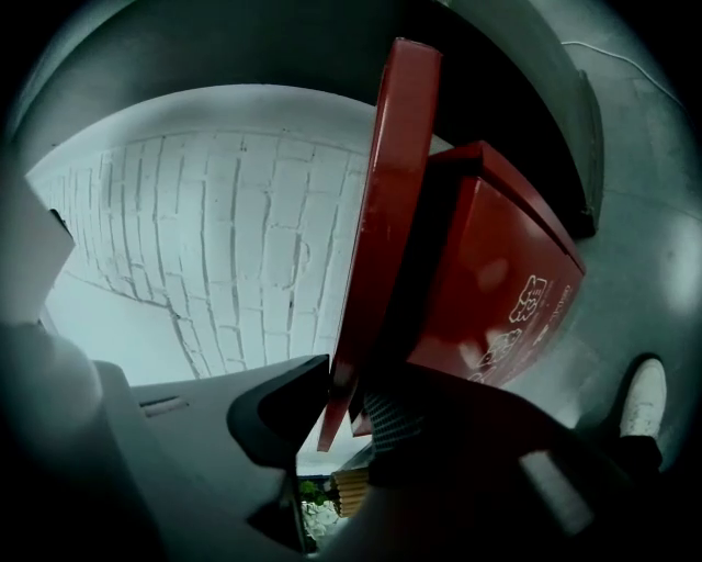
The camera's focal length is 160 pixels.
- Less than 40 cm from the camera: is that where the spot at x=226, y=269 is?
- yep
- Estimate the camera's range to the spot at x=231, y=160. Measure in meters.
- 0.211 m
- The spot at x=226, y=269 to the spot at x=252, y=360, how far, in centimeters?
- 26.8 cm
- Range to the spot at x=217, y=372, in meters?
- 0.390 m
